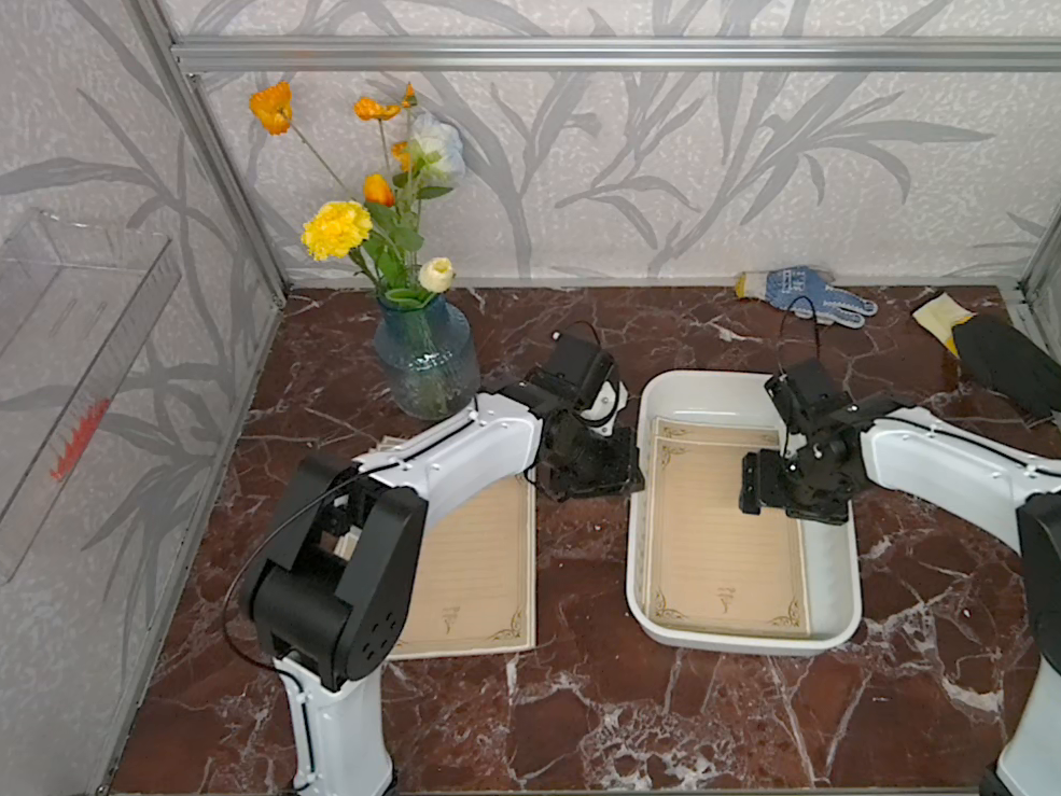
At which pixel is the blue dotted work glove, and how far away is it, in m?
(793, 289), 1.203 m
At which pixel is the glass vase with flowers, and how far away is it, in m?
(430, 361), 0.998 m
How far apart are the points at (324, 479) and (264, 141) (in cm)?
73.1
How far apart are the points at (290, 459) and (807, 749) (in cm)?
71.9
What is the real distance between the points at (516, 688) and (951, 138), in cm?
89.2
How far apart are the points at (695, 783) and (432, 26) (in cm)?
89.2
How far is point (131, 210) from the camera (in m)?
0.93
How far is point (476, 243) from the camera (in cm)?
121.6
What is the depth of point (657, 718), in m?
0.83
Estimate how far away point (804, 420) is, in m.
0.77
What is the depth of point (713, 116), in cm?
105.9
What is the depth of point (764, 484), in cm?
85.6
